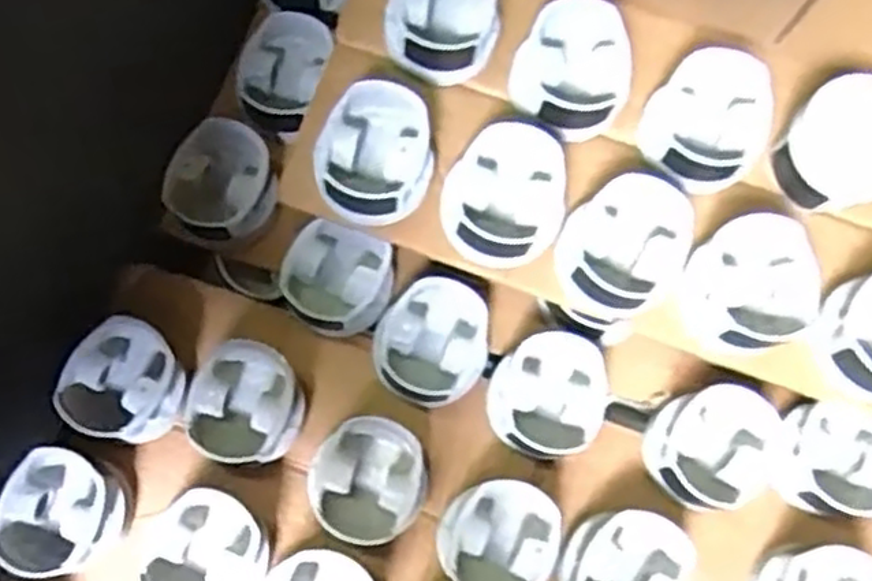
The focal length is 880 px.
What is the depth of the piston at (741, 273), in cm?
54.0
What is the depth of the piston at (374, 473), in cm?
55.9
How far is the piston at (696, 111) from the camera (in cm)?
56.2
